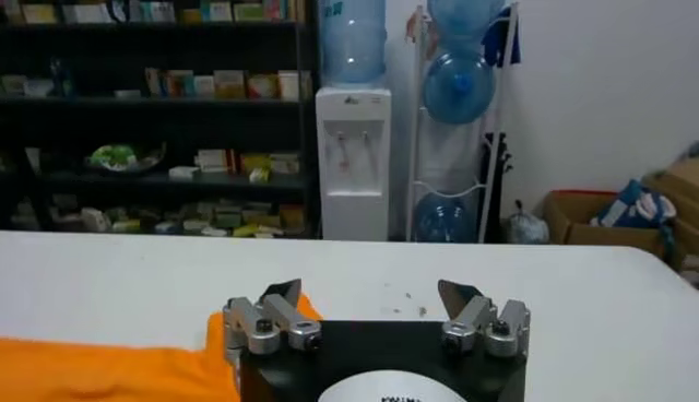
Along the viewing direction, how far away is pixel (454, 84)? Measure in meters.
1.236 meters
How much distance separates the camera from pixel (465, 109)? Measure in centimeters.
130.0 centimeters
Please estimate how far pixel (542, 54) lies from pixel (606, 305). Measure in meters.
1.508 meters
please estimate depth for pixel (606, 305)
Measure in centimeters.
41.4 centimeters
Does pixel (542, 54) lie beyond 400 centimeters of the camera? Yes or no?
no
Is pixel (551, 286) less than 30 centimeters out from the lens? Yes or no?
no
